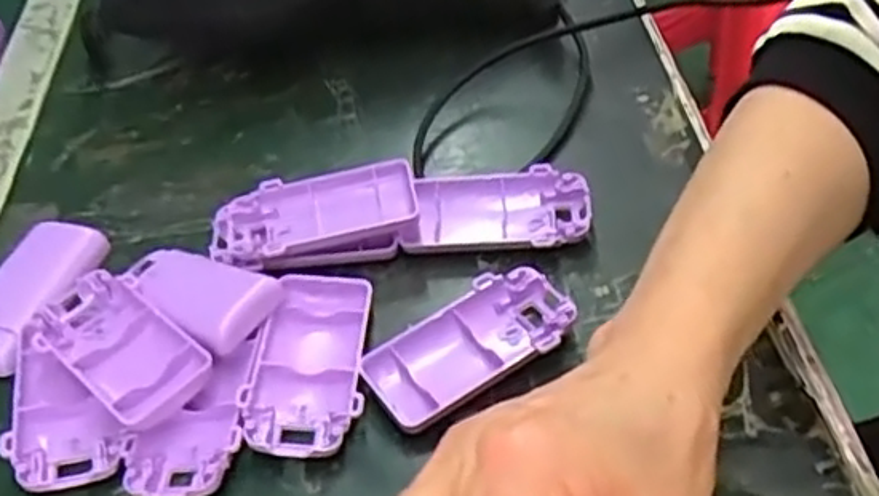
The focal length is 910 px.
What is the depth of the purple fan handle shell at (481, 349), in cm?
39.5
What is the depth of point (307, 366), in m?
0.389
